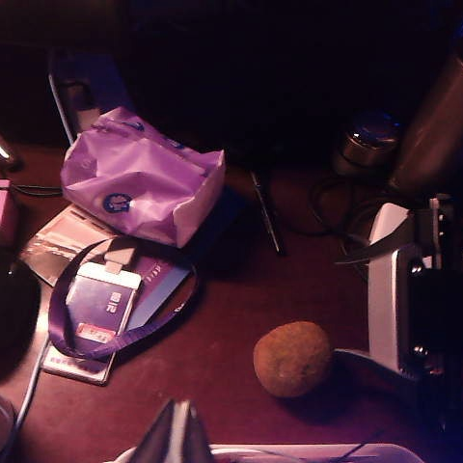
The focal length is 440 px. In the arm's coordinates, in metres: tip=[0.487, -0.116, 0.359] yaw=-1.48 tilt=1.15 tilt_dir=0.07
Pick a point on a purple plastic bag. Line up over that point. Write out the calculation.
Purple plastic bag: pixel (142, 178)
Where the gripper would land: below the image
Error right in the image ≈ -0.057 m
Error up in the image ≈ 0.254 m
Image right, in the arm's axes = (cos(yaw), sin(yaw)) = (cos(-1.48), sin(-1.48)) = (0.091, -0.996)
Image up, in the arm's axes = (-sin(yaw), cos(yaw)) = (0.996, 0.091)
Move = error right · image right + error up · image up = -0.057 · (0.091, -0.996) + 0.254 · (0.996, 0.091) = (0.248, 0.080) m
Goal = tip + move = (0.487, -0.116) + (0.248, 0.080) = (0.735, -0.036) m
Length of the move = √(0.248² + 0.080²) = 0.261 m
Lined up before the move (within 0.02 m)? 0.261 ≥ 0.02, so no
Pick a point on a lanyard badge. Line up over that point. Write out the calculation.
Lanyard badge: pixel (103, 309)
Where the gripper would land: below the image
Error right in the image ≈ -0.088 m
Error up in the image ≈ 0.163 m
Image right, in the arm's axes = (cos(yaw), sin(yaw)) = (cos(-1.48), sin(-1.48)) = (0.091, -0.996)
Image up, in the arm's axes = (-sin(yaw), cos(yaw)) = (0.996, 0.091)
Move = error right · image right + error up · image up = -0.088 · (0.091, -0.996) + 0.163 · (0.996, 0.091) = (0.154, 0.102) m
Goal = tip + move = (0.487, -0.116) + (0.154, 0.102) = (0.641, -0.014) m
Length of the move = √(0.154² + 0.102²) = 0.185 m
Lined up before the move (within 0.02 m)? 0.185 ≥ 0.02, so no
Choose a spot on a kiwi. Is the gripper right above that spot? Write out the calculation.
Kiwi: pixel (291, 358)
Where the gripper would land: below the image
Error right in the image ≈ 0.081 m
Error up in the image ≈ 0.110 m
Image right, in the arm's axes = (cos(yaw), sin(yaw)) = (cos(-1.48), sin(-1.48)) = (0.091, -0.996)
Image up, in the arm's axes = (-sin(yaw), cos(yaw)) = (0.996, 0.091)
Move = error right · image right + error up · image up = 0.081 · (0.091, -0.996) + 0.110 · (0.996, 0.091) = (0.117, -0.071) m
Goal = tip + move = (0.487, -0.116) + (0.117, -0.071) = (0.604, -0.187) m
Length of the move = √(0.117² + (-0.071)²) = 0.137 m
Lined up (within 0.02 m)? 0.137 ≥ 0.02, so no
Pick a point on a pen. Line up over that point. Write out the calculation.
Pen: pixel (266, 211)
Where the gripper would land: below the image
Error right in the image ≈ 0.073 m
Error up in the image ≈ 0.293 m
Image right, in the arm's axes = (cos(yaw), sin(yaw)) = (cos(-1.48), sin(-1.48)) = (0.091, -0.996)
Image up, in the arm's axes = (-sin(yaw), cos(yaw)) = (0.996, 0.091)
Move = error right · image right + error up · image up = 0.073 · (0.091, -0.996) + 0.293 · (0.996, 0.091) = (0.298, -0.046) m
Goal = tip + move = (0.487, -0.116) + (0.298, -0.046) = (0.785, -0.162) m
Length of the move = √(0.298² + (-0.046)²) = 0.302 m
Lined up before the move (within 0.02 m)? 0.302 ≥ 0.02, so no
